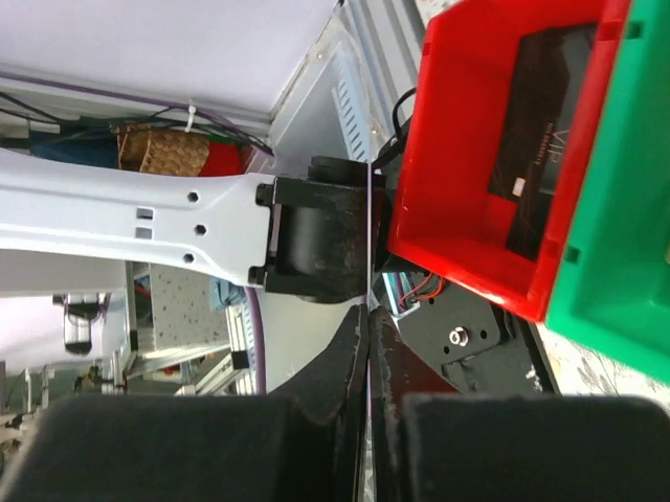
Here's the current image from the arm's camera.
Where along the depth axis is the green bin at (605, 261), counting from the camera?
It's 18.6 centimetres away.

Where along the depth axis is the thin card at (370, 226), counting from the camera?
It's 25.6 centimetres away.

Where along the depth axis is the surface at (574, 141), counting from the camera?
It's 18.1 centimetres away.

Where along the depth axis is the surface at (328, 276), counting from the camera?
It's 26.2 centimetres away.

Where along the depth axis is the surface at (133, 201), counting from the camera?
It's 25.1 centimetres away.

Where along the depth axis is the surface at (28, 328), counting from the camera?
It's 257.4 centimetres away.

